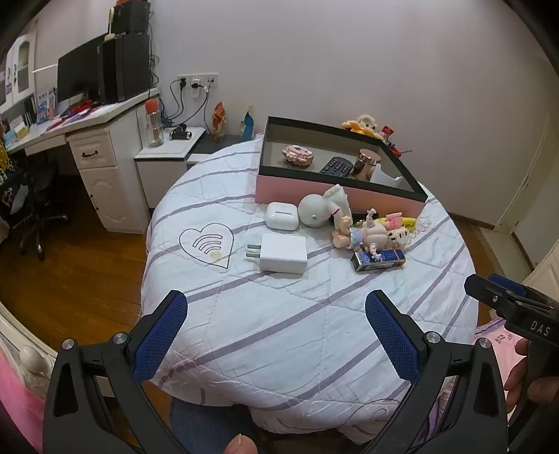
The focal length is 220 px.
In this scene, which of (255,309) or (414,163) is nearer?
(255,309)

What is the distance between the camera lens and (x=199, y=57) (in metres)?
0.861

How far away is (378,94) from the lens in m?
1.005

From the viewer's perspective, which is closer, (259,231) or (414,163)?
(259,231)

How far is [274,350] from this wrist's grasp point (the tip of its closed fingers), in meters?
0.081

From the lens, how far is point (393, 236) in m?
0.261

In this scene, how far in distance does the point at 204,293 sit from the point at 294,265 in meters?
0.096

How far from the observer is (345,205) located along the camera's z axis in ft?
0.823

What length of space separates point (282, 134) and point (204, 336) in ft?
1.409

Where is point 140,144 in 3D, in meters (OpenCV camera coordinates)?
(-0.720, -0.459, 0.928)

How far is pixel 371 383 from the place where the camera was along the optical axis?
0.486 feet

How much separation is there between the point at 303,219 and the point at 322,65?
1132mm

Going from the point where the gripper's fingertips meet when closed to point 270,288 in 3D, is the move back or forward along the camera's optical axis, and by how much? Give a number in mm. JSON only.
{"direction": "forward", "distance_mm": 83}

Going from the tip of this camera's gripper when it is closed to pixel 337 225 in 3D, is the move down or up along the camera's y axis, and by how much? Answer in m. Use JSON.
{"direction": "up", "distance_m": 0.040}

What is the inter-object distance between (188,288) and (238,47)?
123.2 cm

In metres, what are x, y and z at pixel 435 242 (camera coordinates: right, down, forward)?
(0.284, 0.021, 0.301)

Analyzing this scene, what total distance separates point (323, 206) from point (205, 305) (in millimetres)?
178

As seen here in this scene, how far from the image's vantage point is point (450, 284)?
0.237m

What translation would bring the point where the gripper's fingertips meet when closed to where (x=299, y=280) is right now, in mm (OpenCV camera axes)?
(27, 19, 94)

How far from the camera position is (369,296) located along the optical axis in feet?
0.342

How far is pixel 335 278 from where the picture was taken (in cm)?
23.3

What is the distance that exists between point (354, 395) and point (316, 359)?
0.053 meters

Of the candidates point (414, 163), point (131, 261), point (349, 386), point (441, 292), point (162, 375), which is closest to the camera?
point (349, 386)

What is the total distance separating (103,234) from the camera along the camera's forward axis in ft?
3.508

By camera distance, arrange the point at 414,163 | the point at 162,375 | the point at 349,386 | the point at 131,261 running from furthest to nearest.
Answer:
the point at 414,163 → the point at 131,261 → the point at 162,375 → the point at 349,386

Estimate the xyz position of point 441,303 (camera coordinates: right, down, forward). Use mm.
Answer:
(226, 99, 213)

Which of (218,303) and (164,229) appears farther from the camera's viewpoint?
(164,229)
